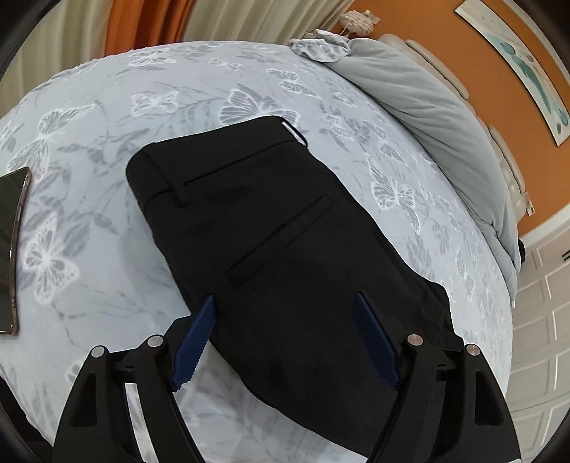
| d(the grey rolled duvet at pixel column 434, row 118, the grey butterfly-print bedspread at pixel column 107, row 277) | 91.1 centimetres |
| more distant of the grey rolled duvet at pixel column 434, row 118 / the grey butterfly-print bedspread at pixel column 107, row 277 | The grey rolled duvet |
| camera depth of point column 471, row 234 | 58.3 centimetres |
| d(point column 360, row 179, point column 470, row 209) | 74.5 centimetres |
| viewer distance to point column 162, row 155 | 14.8 centimetres |
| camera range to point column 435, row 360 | 5.7 centimetres |
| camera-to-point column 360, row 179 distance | 32.6 centimetres |
